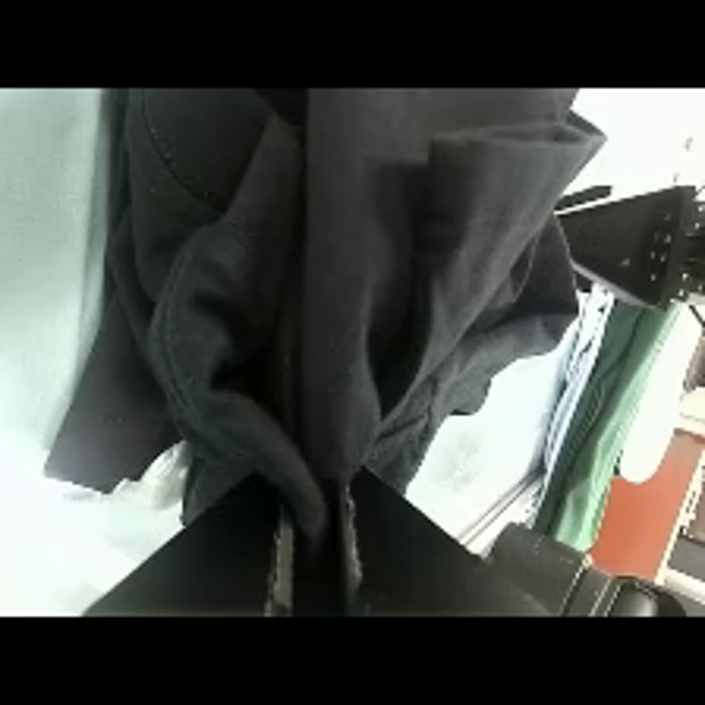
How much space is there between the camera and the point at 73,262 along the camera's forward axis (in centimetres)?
20.0

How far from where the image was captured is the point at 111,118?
0.196 metres

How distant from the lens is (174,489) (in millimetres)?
263

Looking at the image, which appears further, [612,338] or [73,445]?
[612,338]

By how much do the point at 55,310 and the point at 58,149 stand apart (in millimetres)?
41

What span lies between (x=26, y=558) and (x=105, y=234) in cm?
9.5

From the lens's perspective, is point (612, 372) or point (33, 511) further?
point (612, 372)

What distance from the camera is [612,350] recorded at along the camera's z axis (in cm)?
84.1

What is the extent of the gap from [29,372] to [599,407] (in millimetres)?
776

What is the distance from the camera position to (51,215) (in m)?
0.190

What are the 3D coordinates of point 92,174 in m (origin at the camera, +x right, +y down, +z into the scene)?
(-0.061, -0.050, 0.197)

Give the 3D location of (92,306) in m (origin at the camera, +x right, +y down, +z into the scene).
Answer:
(-0.065, -0.016, 0.210)

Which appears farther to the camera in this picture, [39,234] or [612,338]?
[612,338]

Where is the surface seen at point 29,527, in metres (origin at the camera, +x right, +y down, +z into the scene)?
(-0.085, 0.046, 0.214)

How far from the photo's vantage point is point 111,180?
7.97 inches

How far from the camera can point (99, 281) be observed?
0.686 feet

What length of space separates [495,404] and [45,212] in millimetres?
457

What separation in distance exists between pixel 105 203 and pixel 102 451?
0.071m

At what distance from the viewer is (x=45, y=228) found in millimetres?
190

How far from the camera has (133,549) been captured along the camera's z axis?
0.837 feet

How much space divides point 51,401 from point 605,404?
765 mm
